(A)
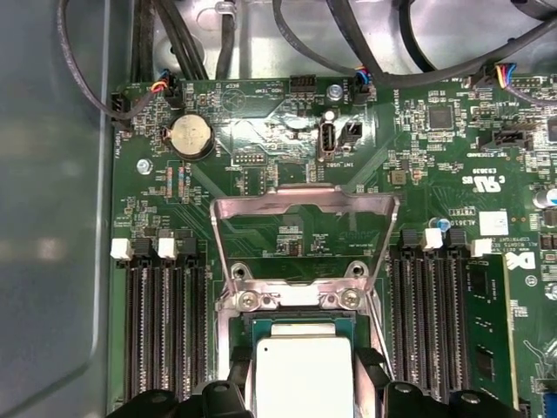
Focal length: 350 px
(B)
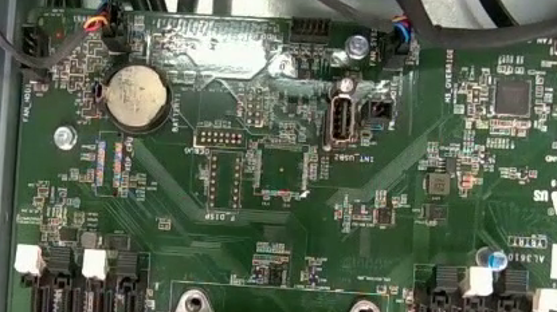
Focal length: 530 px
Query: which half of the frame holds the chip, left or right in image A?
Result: right
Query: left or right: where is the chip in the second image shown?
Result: right
